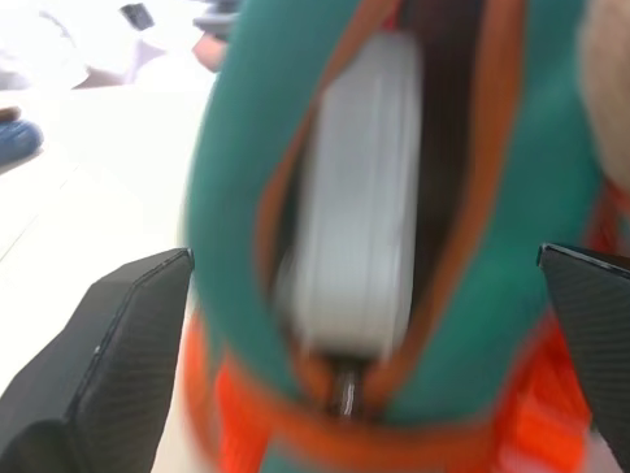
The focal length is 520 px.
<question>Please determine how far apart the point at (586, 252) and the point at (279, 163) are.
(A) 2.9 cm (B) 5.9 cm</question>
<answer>(B)</answer>
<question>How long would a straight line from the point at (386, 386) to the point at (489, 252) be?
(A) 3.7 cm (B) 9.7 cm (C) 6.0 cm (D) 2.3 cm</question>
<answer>(A)</answer>
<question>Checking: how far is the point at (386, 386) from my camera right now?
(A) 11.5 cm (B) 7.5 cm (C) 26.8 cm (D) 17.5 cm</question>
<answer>(A)</answer>
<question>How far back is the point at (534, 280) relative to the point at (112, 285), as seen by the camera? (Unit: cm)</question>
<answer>2.8 cm</answer>
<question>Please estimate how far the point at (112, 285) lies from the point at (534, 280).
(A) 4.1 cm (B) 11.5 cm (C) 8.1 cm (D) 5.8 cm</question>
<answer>(C)</answer>
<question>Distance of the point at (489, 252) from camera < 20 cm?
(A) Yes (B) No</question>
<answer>(A)</answer>
